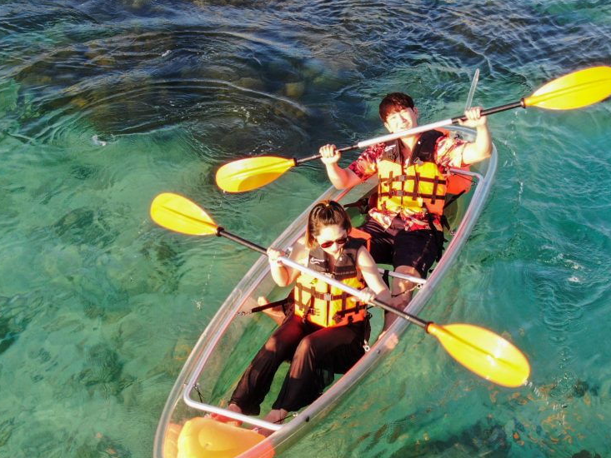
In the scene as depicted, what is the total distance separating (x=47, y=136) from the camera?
6767 millimetres

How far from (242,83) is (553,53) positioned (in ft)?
12.7

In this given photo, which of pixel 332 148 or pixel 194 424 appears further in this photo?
pixel 332 148

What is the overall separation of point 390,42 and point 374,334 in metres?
4.91

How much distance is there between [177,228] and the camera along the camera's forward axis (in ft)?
16.4

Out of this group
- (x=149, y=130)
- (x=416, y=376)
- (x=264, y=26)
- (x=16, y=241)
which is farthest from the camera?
(x=264, y=26)

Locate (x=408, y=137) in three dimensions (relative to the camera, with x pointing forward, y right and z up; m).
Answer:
(5.02, 0.76, 0.67)

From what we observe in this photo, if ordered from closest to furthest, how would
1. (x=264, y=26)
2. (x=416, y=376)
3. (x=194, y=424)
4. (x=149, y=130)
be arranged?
(x=194, y=424) < (x=416, y=376) < (x=149, y=130) < (x=264, y=26)

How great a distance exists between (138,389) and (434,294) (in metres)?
2.10

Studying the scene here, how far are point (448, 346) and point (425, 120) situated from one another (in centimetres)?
363

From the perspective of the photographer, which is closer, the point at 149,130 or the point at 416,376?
the point at 416,376

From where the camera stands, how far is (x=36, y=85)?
295 inches

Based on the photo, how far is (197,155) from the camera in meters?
6.65

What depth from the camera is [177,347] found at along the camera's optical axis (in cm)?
480

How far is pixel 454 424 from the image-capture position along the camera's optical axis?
4376mm

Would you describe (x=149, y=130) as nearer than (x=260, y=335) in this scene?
No

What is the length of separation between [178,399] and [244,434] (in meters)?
0.54

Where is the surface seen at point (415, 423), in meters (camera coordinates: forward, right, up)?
(4.38, 0.70, -1.22)

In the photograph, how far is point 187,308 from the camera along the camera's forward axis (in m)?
5.11

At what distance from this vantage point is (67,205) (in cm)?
601

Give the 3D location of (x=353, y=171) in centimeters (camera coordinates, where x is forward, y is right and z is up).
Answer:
(528, 37, 45)

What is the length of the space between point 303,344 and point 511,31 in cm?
639

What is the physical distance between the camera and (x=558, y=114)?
7.21m
